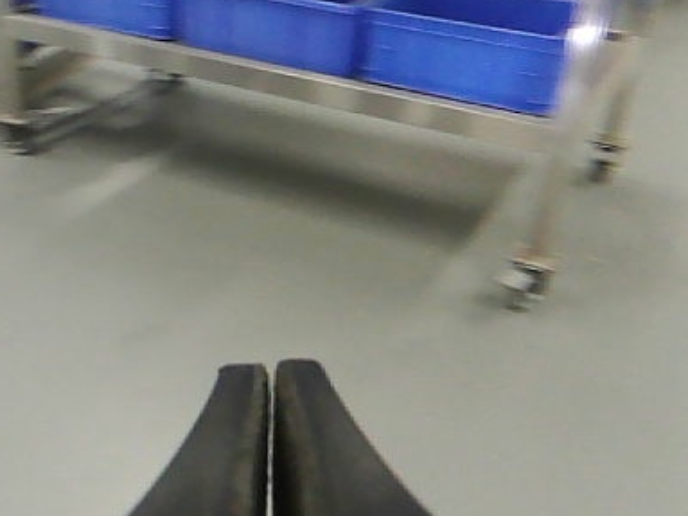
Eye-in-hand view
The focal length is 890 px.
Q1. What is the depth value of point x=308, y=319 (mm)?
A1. ~1817 millimetres.

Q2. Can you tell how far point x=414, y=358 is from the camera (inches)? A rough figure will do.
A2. ~68 inches.

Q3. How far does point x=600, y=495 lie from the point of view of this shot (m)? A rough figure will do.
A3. ~1.46 metres.

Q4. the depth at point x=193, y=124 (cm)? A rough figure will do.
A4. ~266 centimetres.

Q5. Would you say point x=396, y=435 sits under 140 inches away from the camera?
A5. Yep.

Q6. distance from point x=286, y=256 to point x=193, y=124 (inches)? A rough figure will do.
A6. ~32 inches.

